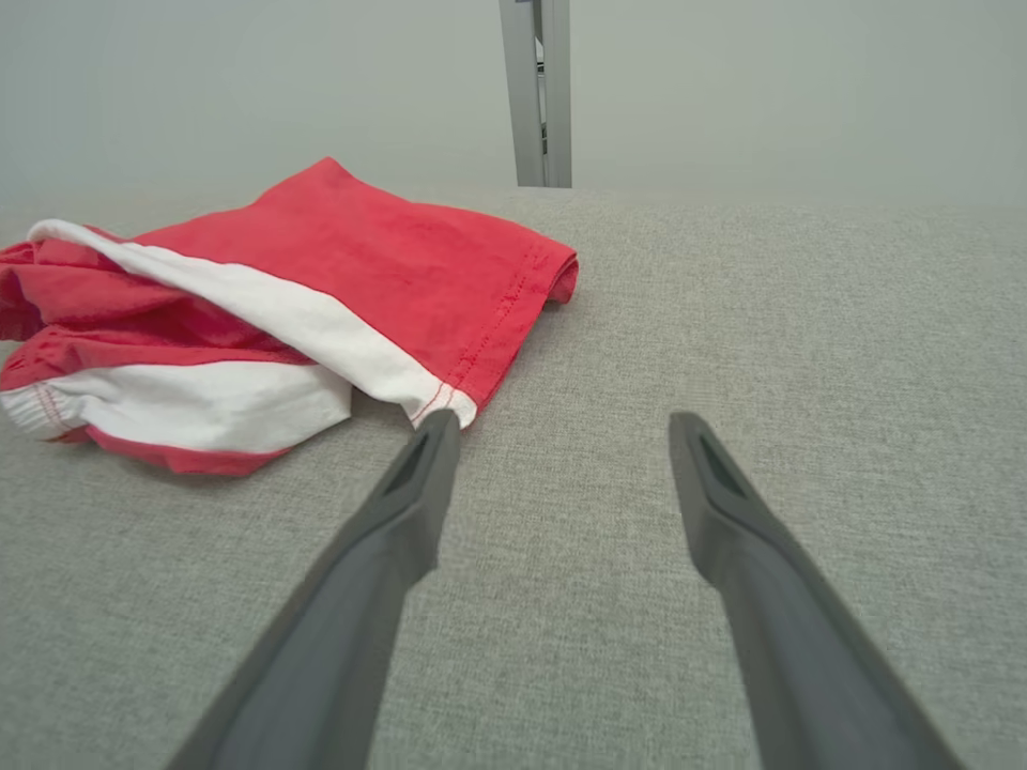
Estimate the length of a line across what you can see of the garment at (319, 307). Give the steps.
True span ≈ 23.2 cm
Edges: (0, 376), (574, 254)
Apparent span = √((574 − 0)² + (376 − 254)²) = 587 px
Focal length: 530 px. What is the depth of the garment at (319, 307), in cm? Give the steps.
Distance = focal length × true span ÷ apparent span = 530 × 23.2 ÷ 587 = 20.9 cm
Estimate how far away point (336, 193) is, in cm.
25.3
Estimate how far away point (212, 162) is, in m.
0.768
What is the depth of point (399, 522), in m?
0.079
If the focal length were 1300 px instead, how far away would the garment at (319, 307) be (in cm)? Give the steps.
Distance = focal length × true span ÷ apparent span = 1300 × 23.2 ÷ 587 = 51.4 cm
